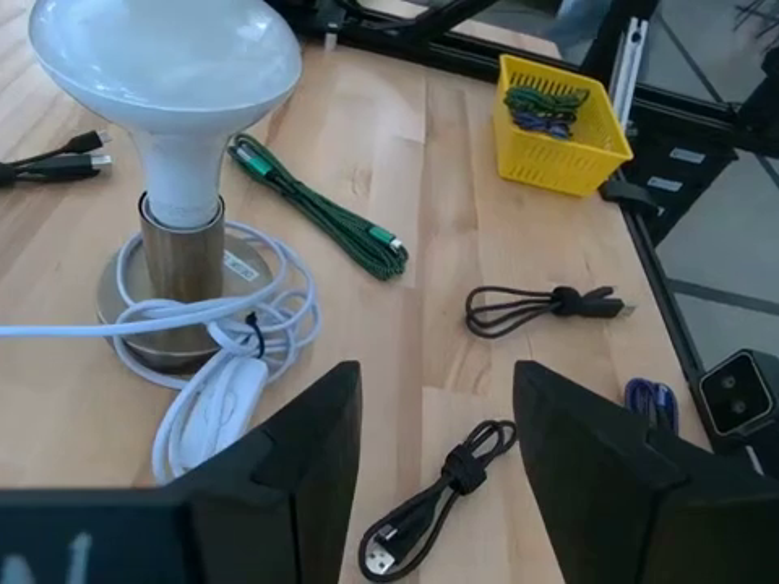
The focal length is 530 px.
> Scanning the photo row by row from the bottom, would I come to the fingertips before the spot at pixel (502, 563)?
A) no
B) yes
A)
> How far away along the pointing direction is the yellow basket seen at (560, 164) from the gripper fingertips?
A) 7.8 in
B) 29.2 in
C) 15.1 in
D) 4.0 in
C)
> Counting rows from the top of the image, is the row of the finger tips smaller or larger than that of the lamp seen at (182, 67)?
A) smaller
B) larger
B)
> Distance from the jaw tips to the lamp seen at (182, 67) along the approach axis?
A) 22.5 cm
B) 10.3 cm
B)
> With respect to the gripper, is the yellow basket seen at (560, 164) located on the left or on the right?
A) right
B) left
A)
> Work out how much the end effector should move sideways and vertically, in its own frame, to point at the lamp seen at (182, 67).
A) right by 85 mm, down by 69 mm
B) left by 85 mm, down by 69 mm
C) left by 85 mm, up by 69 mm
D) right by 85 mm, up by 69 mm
C)
